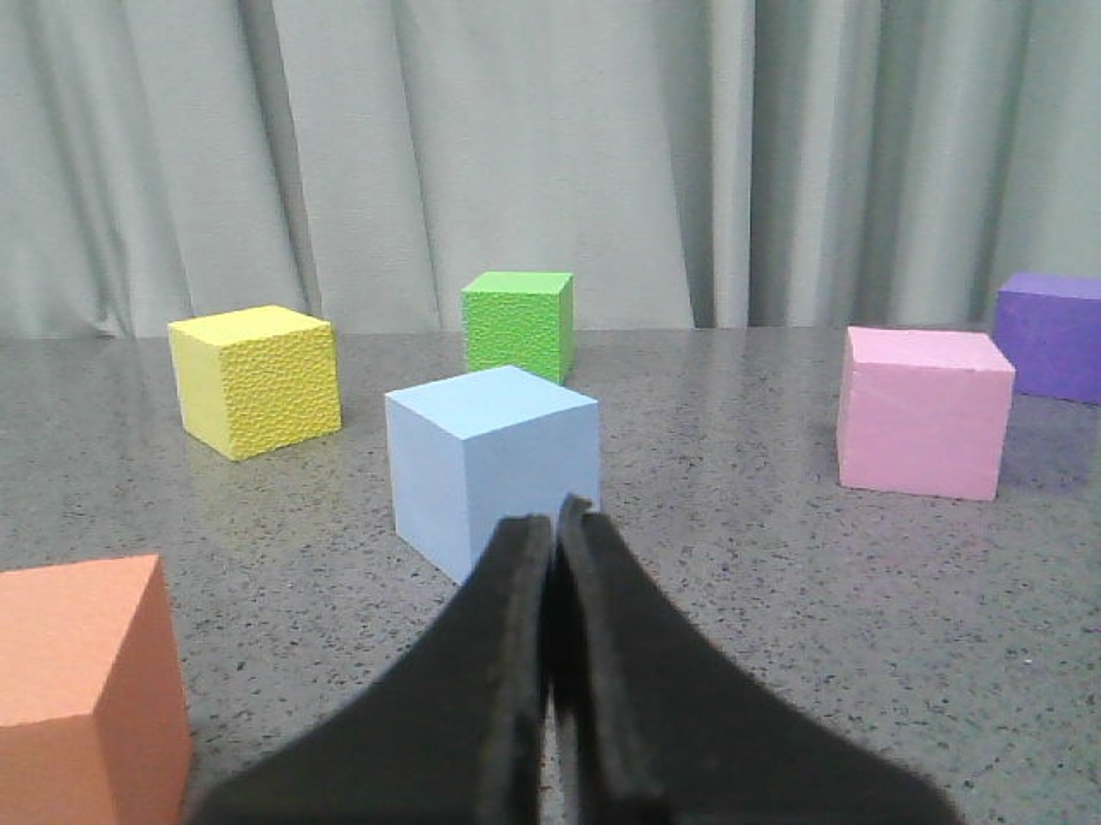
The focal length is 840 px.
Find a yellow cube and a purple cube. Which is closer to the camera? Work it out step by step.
Yellow cube: pixel (258, 391), depth ≈ 41.9 cm
Purple cube: pixel (1050, 313), depth ≈ 47.7 cm
Comparison: 41.9 < 47.7
Closer to the camera: yellow cube
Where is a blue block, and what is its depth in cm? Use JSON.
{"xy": [491, 446], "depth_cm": 29.0}
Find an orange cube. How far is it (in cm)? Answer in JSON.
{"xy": [93, 712], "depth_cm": 15.8}
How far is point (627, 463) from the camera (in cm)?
40.9
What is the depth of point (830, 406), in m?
0.480
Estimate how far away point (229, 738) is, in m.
0.236
